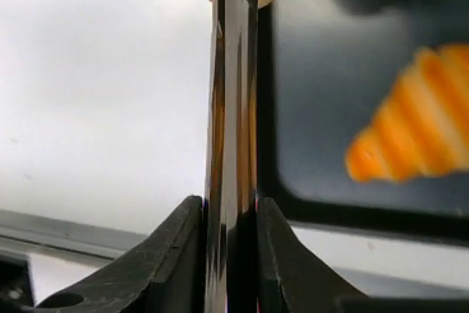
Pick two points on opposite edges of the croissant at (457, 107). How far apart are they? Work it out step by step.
Actual size ≈ 8.0 cm
Endpoints: (449, 45), (466, 170)
Size in the image = √((466 − 449)² + (170 − 45)²) = 126 px
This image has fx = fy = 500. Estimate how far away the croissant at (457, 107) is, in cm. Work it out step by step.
Depth = focal length × actual size / size in the image = 500 × 8.0 / 126 = 31.7 cm
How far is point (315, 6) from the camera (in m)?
0.368
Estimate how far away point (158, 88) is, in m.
0.444
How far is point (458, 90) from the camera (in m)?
0.302
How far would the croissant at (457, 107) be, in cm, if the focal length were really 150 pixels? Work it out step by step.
Depth = focal length × actual size / size in the image = 150 × 8.0 / 126 = 9.5 cm
